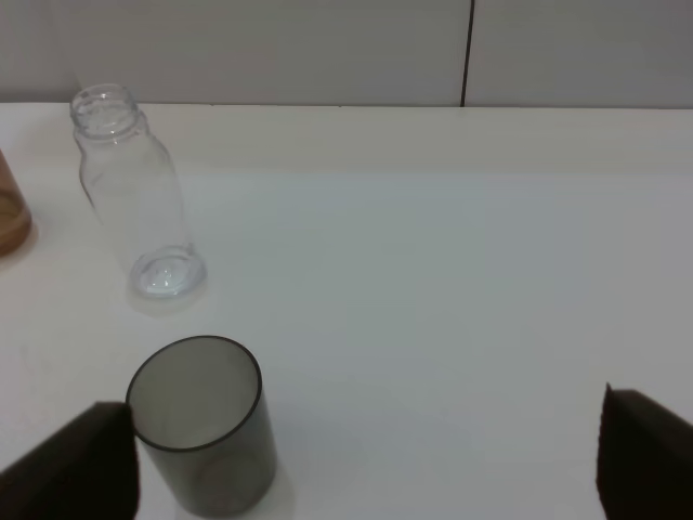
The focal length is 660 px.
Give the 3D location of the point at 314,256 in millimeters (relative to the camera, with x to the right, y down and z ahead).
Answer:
(-27, -4, 528)

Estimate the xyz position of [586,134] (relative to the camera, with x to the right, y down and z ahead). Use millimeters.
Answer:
(231, -123, 647)

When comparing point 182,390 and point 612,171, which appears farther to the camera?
point 612,171

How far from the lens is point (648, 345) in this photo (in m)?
0.457

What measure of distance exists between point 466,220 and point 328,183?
0.131 m

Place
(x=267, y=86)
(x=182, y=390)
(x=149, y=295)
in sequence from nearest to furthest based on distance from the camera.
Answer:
(x=182, y=390), (x=149, y=295), (x=267, y=86)

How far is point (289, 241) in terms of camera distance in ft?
1.779

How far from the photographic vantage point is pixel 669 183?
58.4 cm

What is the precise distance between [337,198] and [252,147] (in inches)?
4.76

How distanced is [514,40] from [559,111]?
0.086 m

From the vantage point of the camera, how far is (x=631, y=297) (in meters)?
0.488

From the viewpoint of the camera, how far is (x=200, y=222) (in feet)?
1.842

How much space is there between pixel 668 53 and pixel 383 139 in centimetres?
28.9

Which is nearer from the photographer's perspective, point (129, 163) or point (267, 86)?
point (129, 163)

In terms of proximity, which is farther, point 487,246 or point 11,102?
point 11,102

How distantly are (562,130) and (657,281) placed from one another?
213 mm

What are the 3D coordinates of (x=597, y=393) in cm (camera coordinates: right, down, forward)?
(16.0, 8.6, 43.0)

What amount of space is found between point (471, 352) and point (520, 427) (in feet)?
0.204

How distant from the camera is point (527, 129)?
2.160 feet

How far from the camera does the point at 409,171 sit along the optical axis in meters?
0.611

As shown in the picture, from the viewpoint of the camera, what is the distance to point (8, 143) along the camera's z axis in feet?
2.119

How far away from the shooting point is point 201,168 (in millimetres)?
623

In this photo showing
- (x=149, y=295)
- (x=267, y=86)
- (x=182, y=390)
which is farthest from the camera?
(x=267, y=86)
